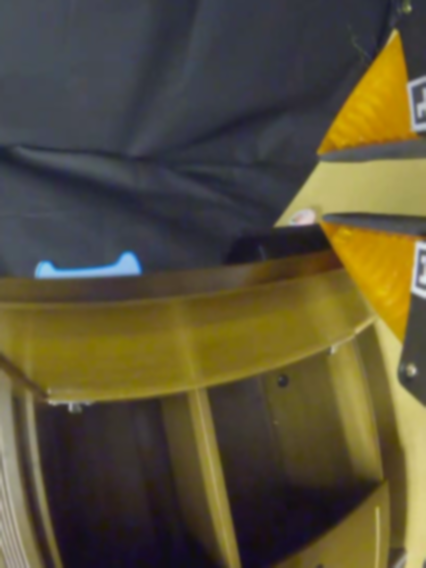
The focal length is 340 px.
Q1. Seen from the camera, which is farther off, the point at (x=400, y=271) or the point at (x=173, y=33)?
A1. the point at (x=173, y=33)

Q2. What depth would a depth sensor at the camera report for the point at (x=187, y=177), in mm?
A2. 995 millimetres

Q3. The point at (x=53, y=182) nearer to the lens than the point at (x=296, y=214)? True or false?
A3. false

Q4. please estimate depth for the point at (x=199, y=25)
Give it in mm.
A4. 586 millimetres

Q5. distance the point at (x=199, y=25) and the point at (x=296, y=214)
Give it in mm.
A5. 500 millimetres

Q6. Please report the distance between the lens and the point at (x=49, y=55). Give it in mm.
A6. 555 millimetres

